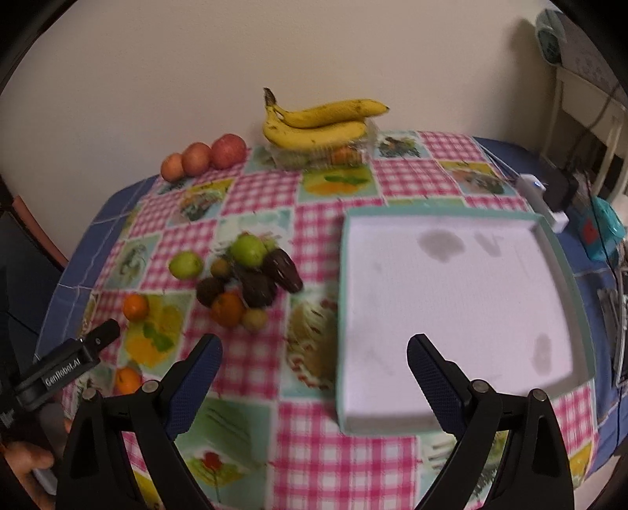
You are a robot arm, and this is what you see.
Along the optical axis, the point at 143,122 is offset behind the point at 488,245 by 178 mm.
The image puts the point at 394,417 at a depth of 168 mm.
In this photo, of the point at 331,199 and the point at 279,257, the more distant one is the point at 331,199.
The actual distance between the point at 394,417 and the point at 488,245 is close to 227 mm.
The point at 494,227 has a depth from the camera of 250 mm.
From the lens, the point at 141,314 is about 258 mm away.
